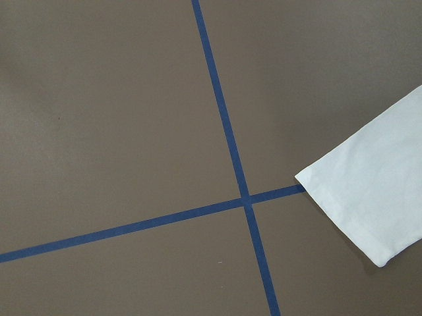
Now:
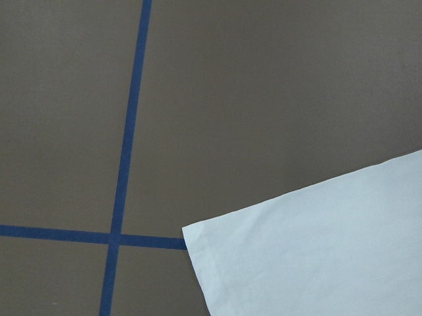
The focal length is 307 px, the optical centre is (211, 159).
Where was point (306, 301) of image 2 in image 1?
[410, 199]
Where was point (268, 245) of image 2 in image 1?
[365, 168]
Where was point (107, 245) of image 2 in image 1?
[242, 207]
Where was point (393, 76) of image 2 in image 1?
[407, 19]
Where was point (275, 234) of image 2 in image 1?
[367, 158]
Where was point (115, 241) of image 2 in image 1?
[247, 202]
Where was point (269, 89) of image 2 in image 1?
[319, 56]
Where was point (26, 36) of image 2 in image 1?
[120, 75]
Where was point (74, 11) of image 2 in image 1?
[149, 46]
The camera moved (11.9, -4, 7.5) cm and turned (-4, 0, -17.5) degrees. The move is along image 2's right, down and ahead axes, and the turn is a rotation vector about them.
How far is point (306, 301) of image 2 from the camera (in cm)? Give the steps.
Same point in image 1: (410, 199)
Lens distortion: small
With the camera's turn undone = (410, 199) rotated by (4, 0, 17.5) degrees = (390, 235)
Parallax in x = 390 - 306 = 84 px
Pixels from centre = 390 - 211 = 179 px
Depth = (focal length * move right - pixels from centre * move ahead) / parallax = (307 * 11.9 - 179 * 7.5) / 84 = (3653.3 - 1342.5) / 84 = 2310.8 / 84 = 27.5 cm
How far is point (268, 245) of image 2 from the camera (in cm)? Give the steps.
Same point in image 1: (365, 168)
Lens distortion: small
With the camera's turn undone = (365, 168) rotated by (4, 0, 17.5) degrees = (358, 193)
Parallax in x = 358 - 268 = 90 px
Pixels from centre = 358 - 211 = 147 px
Depth = (focal length * move right - pixels from centre * move ahead) / parallax = (307 * 11.9 - 147 * 7.5) / 90 = (3653.3 - 1102.5) / 90 = 2550.8 / 90 = 28.3 cm
